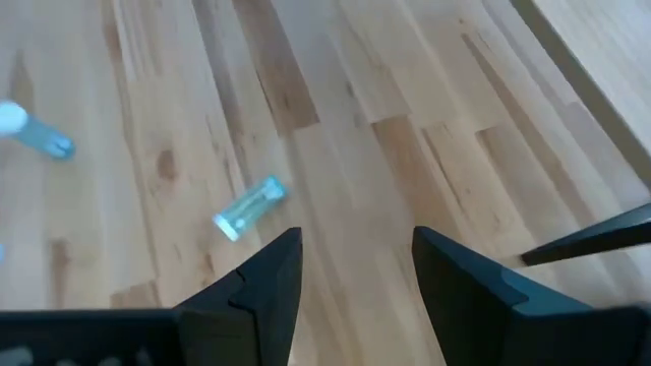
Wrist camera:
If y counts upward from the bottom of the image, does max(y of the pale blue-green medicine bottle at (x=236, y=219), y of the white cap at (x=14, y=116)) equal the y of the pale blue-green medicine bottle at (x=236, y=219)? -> No
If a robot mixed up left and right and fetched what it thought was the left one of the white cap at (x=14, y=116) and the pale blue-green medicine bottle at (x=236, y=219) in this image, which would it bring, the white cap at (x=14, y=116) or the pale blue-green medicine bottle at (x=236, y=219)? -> The pale blue-green medicine bottle
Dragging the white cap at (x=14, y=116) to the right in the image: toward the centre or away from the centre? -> Toward the centre
